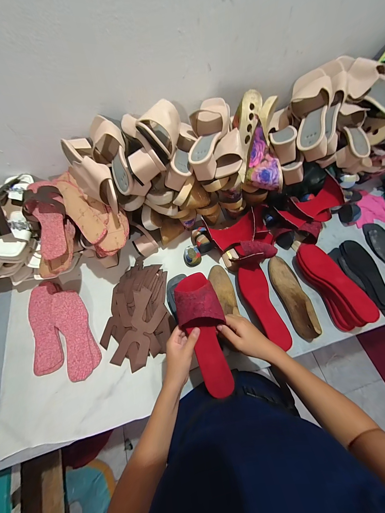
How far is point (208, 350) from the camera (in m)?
0.35
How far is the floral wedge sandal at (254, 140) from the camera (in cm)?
50.2
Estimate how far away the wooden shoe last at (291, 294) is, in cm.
51.4
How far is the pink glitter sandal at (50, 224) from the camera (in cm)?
45.5
